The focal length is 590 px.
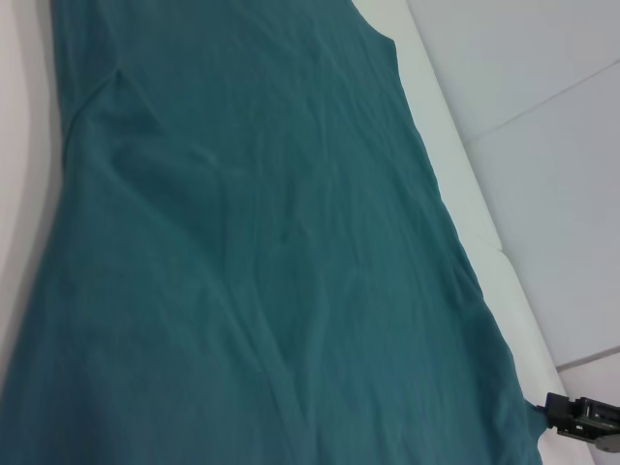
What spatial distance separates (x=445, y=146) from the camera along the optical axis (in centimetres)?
84.4

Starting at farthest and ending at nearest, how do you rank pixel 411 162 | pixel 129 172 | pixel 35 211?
1. pixel 411 162
2. pixel 129 172
3. pixel 35 211

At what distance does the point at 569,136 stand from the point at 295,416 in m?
0.725

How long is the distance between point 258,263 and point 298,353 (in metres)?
0.052

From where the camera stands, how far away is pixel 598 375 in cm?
76.8

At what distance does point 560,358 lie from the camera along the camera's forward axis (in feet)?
2.629

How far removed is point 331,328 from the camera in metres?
0.353

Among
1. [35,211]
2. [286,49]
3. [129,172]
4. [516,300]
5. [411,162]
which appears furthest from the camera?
[516,300]

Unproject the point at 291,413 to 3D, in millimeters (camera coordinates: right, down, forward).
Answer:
(-6, 85, 284)

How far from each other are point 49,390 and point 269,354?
0.399 ft

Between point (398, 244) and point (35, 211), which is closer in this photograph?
point (35, 211)

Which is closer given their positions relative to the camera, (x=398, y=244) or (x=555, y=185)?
(x=398, y=244)

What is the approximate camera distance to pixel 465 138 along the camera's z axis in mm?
961

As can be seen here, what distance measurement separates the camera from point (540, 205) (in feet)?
2.827

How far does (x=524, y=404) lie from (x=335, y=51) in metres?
0.378

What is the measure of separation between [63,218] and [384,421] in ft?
0.741

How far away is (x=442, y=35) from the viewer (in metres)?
1.025

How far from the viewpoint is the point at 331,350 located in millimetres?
342

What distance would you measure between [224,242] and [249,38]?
0.213 m

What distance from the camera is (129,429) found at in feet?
0.655

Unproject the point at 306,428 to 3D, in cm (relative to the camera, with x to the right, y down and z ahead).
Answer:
(0.2, 9.4, 28.9)

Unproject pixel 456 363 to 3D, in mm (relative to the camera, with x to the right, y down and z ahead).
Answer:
(128, 106, 494)
